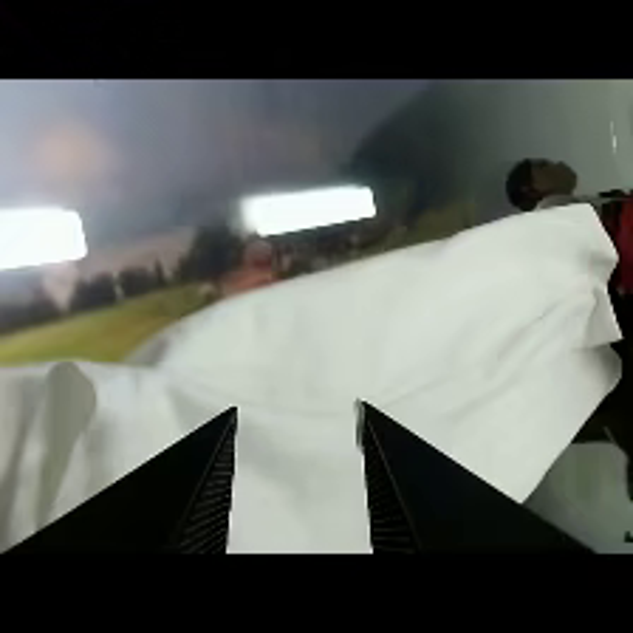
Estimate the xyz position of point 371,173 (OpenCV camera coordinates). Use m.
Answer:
(0.045, -0.091, 0.403)

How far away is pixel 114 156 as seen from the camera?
26.3 centimetres

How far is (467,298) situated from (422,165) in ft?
0.31

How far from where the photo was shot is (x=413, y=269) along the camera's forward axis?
404mm

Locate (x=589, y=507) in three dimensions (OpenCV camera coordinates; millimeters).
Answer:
(287, 175, 661)

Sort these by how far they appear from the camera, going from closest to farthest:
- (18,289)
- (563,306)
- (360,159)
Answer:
(18,289)
(360,159)
(563,306)

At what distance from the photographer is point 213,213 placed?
303 millimetres

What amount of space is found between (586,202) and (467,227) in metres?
0.29

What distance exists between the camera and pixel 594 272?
2.120 ft

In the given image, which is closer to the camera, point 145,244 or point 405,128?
point 145,244

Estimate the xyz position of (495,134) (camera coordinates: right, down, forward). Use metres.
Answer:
(0.162, -0.156, 0.547)

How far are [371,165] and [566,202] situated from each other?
342 millimetres

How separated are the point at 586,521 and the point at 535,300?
0.815 feet

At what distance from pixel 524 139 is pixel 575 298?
0.491ft

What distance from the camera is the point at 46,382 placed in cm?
22.8

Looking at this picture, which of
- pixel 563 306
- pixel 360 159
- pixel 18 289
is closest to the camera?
pixel 18 289

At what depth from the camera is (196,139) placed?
0.978ft

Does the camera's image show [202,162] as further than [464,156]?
No

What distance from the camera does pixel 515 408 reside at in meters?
0.51

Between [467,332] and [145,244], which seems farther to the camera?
[467,332]

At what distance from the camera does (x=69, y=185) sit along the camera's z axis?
0.25 m

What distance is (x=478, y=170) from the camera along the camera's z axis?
517 mm

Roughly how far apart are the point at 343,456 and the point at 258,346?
0.252 ft
